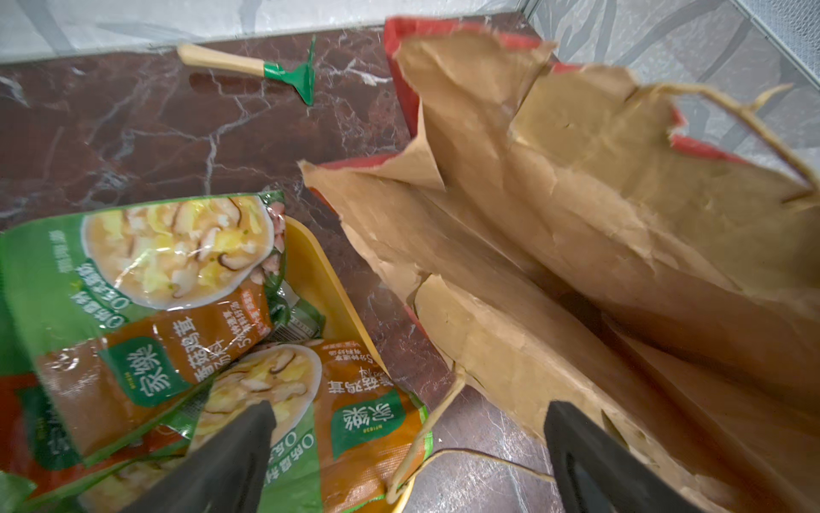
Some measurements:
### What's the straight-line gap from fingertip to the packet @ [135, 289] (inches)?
7.1 inches away.

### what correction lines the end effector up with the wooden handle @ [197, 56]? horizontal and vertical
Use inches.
9.6 inches to the left and 5.1 inches up, then it's aligned.

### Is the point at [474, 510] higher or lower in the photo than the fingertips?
In the photo, the point at [474, 510] appears lower than the fingertips.

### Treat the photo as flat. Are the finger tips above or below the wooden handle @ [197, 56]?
The finger tips appear below the wooden handle @ [197, 56] in the photo.

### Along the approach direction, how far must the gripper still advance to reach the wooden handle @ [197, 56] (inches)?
13.1 inches more.

